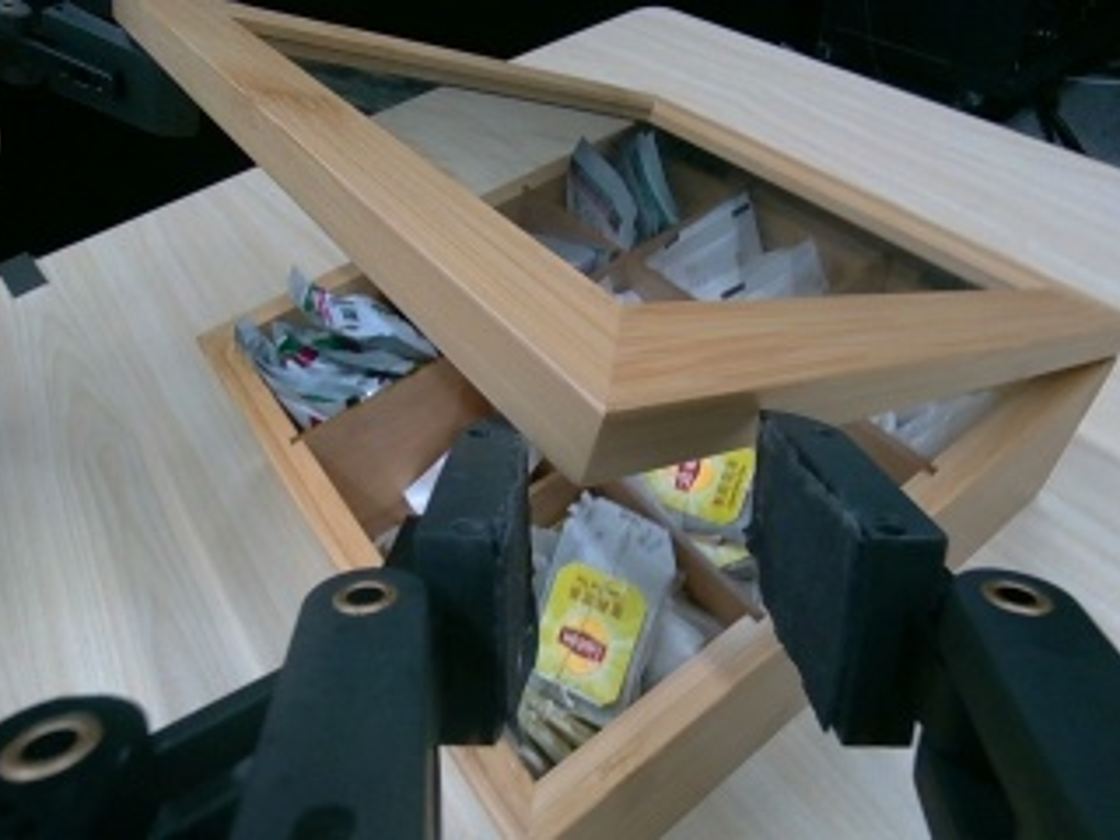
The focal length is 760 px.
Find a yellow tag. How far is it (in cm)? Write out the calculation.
Location: (596, 603)
Edge pixels: (570, 687), (608, 575)
Apparent size = √((608 − 570)² + (687 − 575)²) = 118 px
Actual size ≈ 3.2 cm
Depth = focal length × actual size / apparent size = 760 × 3.2 / 118 = 20.6 cm
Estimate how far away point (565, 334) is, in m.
0.09
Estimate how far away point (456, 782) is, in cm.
24.3
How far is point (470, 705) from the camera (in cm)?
7.2
